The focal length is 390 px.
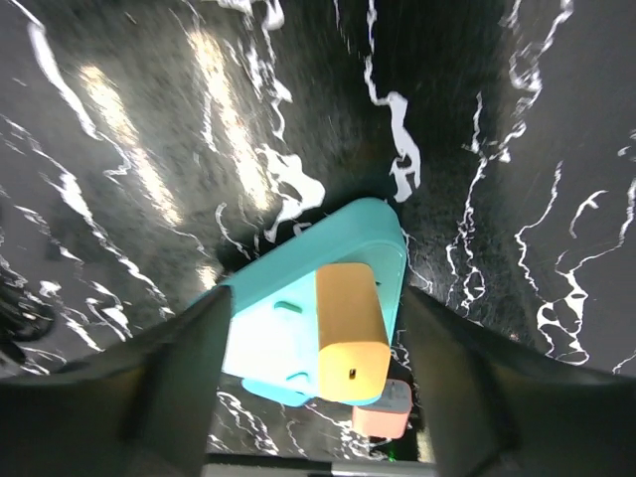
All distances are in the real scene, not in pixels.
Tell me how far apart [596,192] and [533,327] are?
0.325ft

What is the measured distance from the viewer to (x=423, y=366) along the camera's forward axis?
11.5cm

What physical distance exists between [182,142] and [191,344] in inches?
4.55

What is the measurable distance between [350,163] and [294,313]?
0.246 feet

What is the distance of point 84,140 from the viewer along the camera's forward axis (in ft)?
0.61

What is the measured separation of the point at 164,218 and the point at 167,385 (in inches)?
5.89

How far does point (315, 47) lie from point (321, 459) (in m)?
0.45

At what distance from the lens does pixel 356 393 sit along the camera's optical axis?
0.16 meters

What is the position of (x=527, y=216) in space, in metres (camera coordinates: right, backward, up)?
(0.097, -0.184, 0.013)

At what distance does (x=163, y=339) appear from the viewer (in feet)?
0.30

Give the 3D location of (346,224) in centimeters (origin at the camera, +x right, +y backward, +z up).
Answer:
(1.1, -17.5, 0.8)

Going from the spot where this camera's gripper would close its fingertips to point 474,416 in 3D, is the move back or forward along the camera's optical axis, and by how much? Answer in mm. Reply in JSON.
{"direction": "back", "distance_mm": 72}

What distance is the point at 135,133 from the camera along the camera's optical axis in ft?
0.59

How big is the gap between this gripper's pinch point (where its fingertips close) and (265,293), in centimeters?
4.1

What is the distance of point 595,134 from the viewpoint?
15.4 cm

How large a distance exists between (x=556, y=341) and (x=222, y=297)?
0.714ft

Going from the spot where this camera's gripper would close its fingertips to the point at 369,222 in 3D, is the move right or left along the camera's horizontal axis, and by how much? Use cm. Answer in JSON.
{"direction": "right", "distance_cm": 2.2}

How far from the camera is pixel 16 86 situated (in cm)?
17.2

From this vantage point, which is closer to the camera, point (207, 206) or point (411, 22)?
point (411, 22)

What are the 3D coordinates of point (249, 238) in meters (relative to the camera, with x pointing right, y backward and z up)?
(-0.040, -0.216, 0.003)

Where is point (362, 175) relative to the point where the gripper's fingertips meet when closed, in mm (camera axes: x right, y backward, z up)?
(20, -31, 51)

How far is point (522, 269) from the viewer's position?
0.677ft

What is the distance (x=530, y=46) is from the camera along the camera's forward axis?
0.14 m

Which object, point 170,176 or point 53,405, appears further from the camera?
point 170,176

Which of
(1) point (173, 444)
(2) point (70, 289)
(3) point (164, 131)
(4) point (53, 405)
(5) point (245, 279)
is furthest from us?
(2) point (70, 289)

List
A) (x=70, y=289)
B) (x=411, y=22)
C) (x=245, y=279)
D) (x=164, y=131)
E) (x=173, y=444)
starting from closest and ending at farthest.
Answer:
(x=173, y=444) → (x=411, y=22) → (x=164, y=131) → (x=245, y=279) → (x=70, y=289)

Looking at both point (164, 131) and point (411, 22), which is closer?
point (411, 22)
